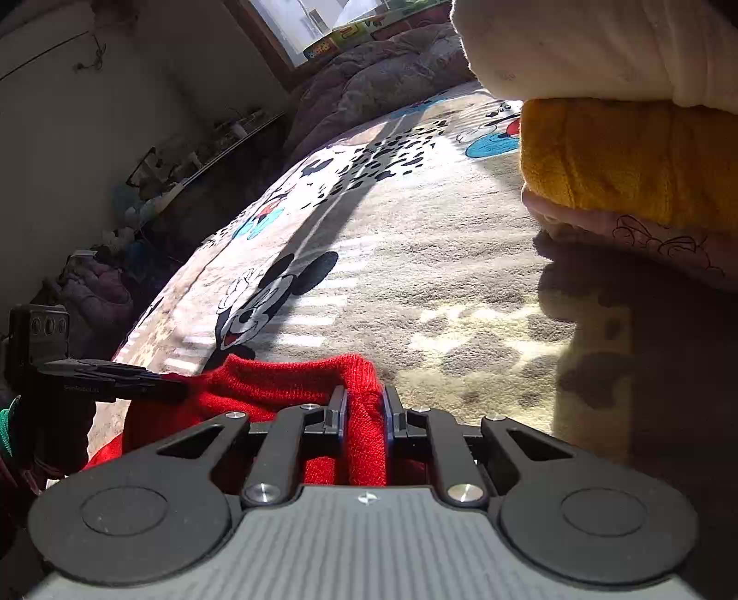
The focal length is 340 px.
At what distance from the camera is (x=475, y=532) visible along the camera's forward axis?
45 mm

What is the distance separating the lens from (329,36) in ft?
3.919

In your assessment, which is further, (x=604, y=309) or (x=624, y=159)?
(x=604, y=309)

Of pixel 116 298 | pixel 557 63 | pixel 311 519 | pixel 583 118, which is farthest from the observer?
pixel 116 298

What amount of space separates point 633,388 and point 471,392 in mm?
90

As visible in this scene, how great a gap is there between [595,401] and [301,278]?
1.048 ft

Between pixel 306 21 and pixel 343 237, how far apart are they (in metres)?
1.550

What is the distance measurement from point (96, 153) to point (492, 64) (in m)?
2.084

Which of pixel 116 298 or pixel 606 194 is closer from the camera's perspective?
pixel 606 194

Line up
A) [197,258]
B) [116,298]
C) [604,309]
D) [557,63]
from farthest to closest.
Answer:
[116,298] → [197,258] → [604,309] → [557,63]

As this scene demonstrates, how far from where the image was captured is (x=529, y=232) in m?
0.245

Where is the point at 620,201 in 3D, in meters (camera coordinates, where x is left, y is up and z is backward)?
(-0.132, 0.057, -0.135)

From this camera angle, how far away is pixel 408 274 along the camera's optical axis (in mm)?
288

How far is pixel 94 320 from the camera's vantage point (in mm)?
951

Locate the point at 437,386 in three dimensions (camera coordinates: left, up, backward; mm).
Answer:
(-43, -44, -196)

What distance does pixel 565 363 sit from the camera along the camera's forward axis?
159mm

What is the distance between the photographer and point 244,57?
142.4 centimetres

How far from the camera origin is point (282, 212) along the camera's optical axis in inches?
28.17

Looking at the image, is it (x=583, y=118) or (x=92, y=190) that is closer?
(x=583, y=118)

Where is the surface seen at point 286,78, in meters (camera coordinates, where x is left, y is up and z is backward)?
(0.404, 1.217, -1.465)

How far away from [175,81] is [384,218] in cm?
226.5

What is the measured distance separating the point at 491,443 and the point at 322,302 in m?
0.260

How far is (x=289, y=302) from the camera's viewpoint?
0.358 metres
